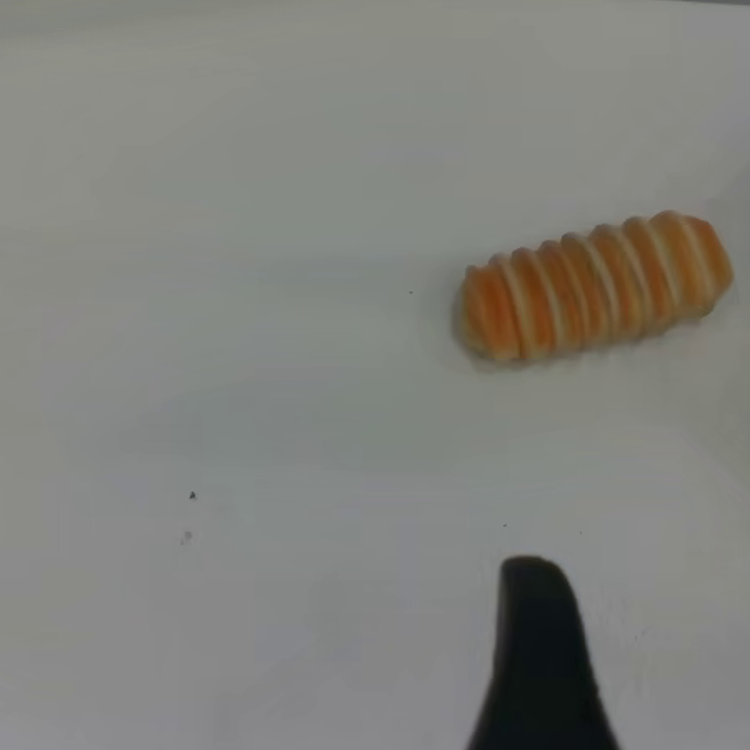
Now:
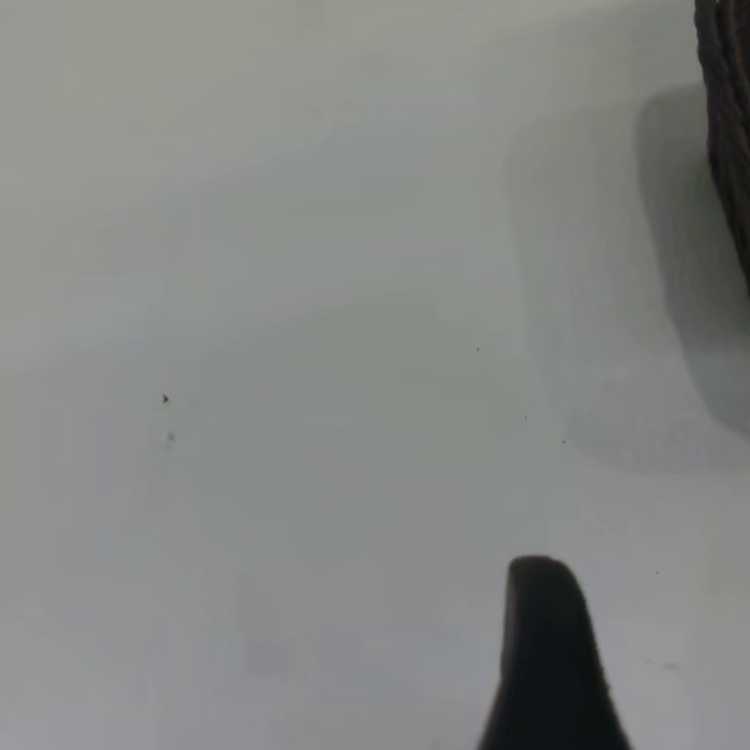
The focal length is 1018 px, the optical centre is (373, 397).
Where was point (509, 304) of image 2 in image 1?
[545, 488]
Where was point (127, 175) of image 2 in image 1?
[212, 272]
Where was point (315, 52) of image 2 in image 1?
[416, 205]
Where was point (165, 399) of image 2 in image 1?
[193, 496]
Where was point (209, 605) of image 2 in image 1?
[181, 714]
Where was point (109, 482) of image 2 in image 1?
[116, 563]
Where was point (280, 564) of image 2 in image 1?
[262, 689]
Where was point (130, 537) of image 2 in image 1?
[122, 623]
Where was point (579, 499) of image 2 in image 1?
hidden
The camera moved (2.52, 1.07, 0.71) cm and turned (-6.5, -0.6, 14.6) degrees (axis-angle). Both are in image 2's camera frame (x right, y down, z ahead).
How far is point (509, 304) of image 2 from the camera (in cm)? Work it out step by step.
In image 1: (545, 488)
Lens distortion: small
With the camera's turn undone = (545, 488) rotated by (6.5, 0.6, -14.6) degrees = (558, 326)
Shift in x = 558 − 509 = 49 px
Pixels from centre = 558 − 373 = 185 px
Depth = (focal length × move right − pixels from centre × move ahead) ÷ shift = (1018 × 2.52 − 185 × 0.71) ÷ 49 = (2565.36 − 131.35) ÷ 49 = 2434.01 ÷ 49 = 49.7 cm
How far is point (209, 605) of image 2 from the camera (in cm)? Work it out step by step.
In image 1: (181, 714)
Lens distortion: small
With the camera's turn undone = (181, 714) rotated by (6.5, 0.6, -14.6) degrees = (267, 627)
Shift in x = 267 − 209 = 58 px
Pixels from centre = 267 − 373 = -106 px
Depth = (focal length × move right − pixels from centre × move ahead) ÷ shift = (1018 × 2.52 − (-106) × 0.71) ÷ 58 = (2565.36 − (-75.26)) ÷ 58 = 2640.62 ÷ 58 = 45.5 cm
